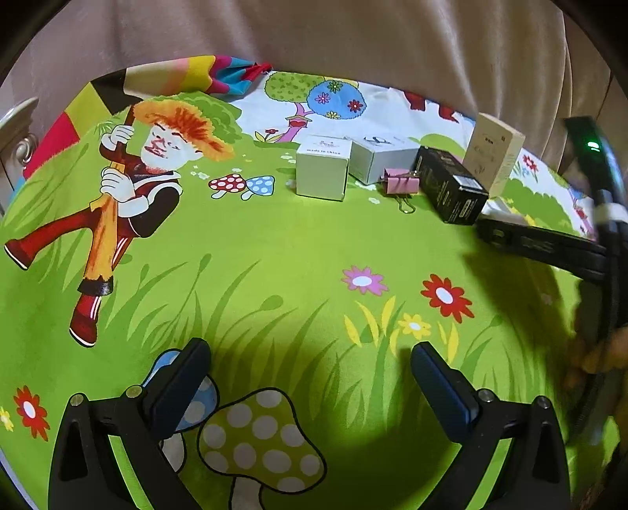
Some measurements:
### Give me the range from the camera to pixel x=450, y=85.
Approximately 10 inches

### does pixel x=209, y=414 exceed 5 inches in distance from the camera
No

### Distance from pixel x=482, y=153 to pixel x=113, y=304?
Approximately 15 inches

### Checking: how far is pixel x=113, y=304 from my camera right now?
Approximately 5 inches

